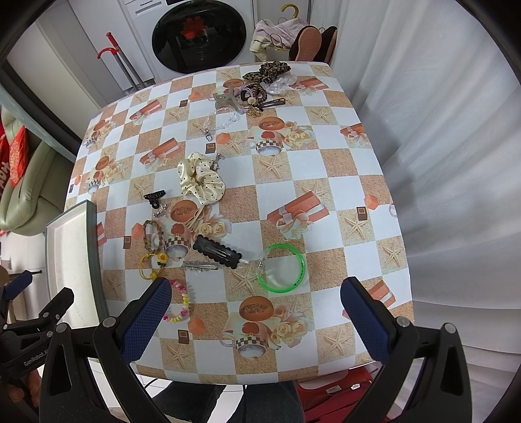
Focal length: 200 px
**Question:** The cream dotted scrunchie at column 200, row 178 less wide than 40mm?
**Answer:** No.

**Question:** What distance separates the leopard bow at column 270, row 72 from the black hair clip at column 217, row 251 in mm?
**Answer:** About 414mm.

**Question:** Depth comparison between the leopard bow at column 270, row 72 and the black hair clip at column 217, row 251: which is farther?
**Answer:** The leopard bow.

